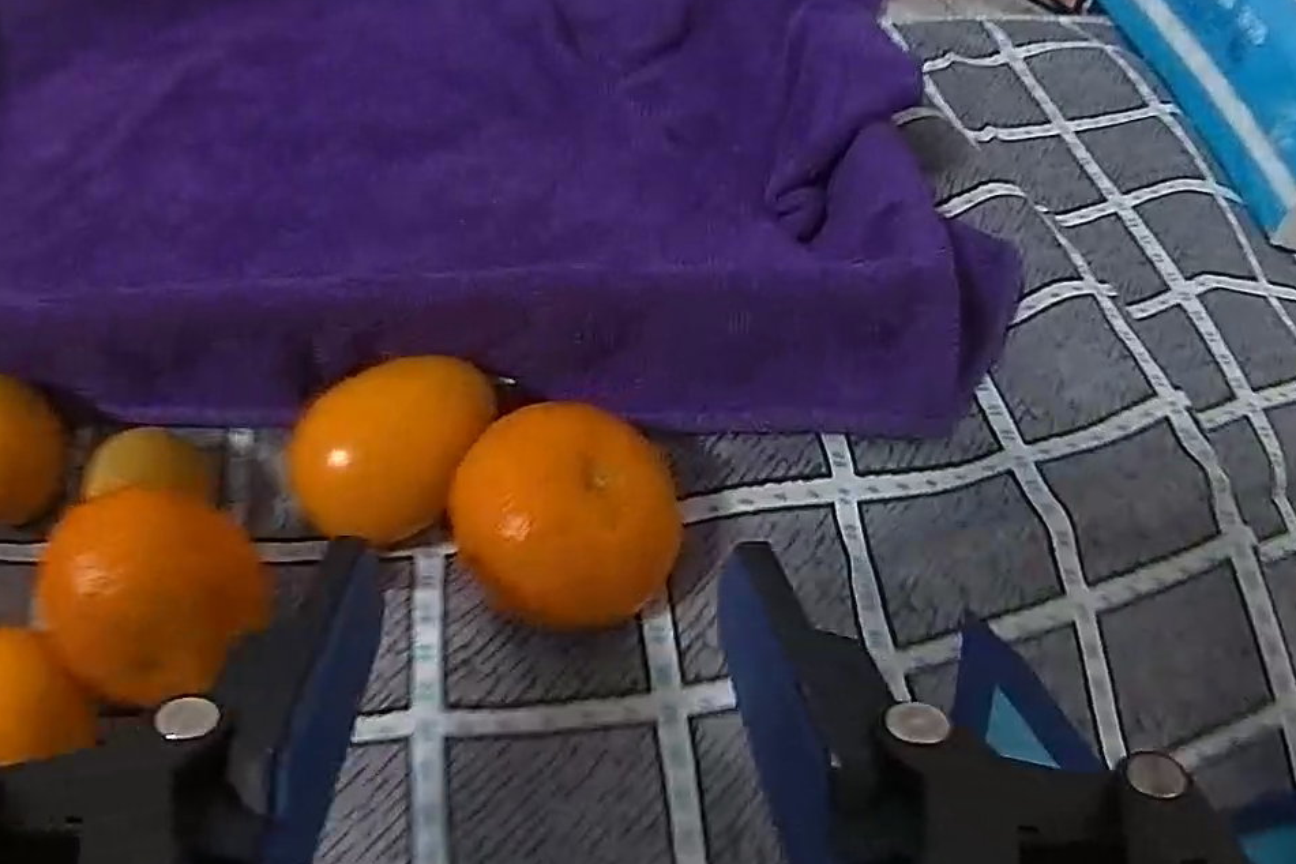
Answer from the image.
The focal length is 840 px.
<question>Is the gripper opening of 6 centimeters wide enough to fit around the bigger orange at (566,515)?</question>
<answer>Yes</answer>
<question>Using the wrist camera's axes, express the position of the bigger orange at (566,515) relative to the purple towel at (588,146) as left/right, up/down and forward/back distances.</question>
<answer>Left 0.8 centimeters / down 8.2 centimeters / back 9.3 centimeters</answer>
